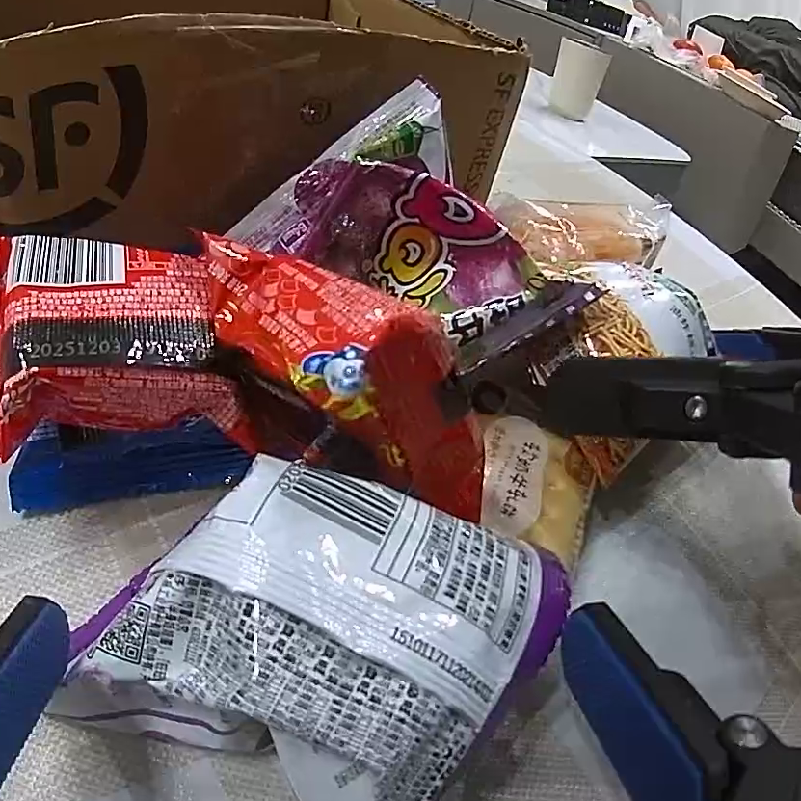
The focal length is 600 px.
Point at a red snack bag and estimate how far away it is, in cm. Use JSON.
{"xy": [372, 360], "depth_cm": 14.3}
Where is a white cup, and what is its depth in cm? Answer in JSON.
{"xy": [581, 65], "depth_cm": 90.4}
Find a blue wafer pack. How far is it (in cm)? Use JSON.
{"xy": [62, 468], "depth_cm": 18.1}
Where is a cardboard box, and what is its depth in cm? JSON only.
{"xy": [120, 103], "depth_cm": 16.8}
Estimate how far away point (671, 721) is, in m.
0.067
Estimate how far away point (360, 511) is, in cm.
13.7
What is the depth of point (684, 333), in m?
0.200
